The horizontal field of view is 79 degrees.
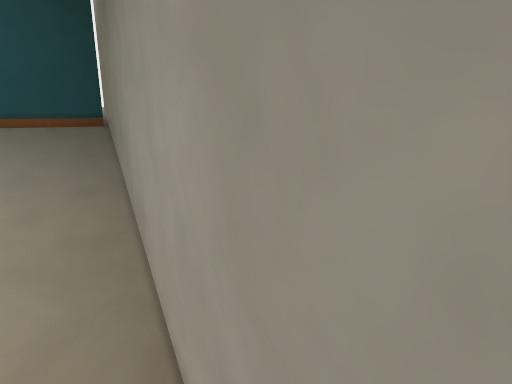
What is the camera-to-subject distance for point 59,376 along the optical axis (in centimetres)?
107.7

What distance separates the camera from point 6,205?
1.939m

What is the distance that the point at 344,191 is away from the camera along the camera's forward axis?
0.894 feet

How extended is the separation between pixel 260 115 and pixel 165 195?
694 mm

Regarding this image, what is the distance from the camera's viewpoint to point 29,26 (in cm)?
288.3

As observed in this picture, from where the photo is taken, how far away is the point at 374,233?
0.813 feet

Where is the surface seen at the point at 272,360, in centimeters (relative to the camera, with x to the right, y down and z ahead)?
(2.3, 23.8, 44.0)

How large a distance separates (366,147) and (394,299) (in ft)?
0.389

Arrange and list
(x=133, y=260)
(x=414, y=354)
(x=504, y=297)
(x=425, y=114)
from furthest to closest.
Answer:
(x=133, y=260), (x=414, y=354), (x=425, y=114), (x=504, y=297)

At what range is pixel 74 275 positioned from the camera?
149.4 cm

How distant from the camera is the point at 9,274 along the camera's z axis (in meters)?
1.453

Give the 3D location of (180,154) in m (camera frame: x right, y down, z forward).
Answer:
(-0.187, -0.093, 0.772)

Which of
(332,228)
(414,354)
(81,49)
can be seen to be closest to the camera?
(414,354)

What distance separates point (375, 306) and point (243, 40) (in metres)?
0.349

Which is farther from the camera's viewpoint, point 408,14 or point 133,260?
point 133,260

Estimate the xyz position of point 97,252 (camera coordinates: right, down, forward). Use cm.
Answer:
(-84.2, 32.1, 165.5)

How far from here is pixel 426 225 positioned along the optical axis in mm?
207

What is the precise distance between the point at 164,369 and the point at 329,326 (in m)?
1.057

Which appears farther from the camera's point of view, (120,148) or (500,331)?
(120,148)

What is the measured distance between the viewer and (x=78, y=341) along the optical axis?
1199 mm

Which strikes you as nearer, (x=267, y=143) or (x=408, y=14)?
(x=408, y=14)

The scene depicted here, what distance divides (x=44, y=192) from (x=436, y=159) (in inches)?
97.59

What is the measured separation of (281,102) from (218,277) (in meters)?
0.394
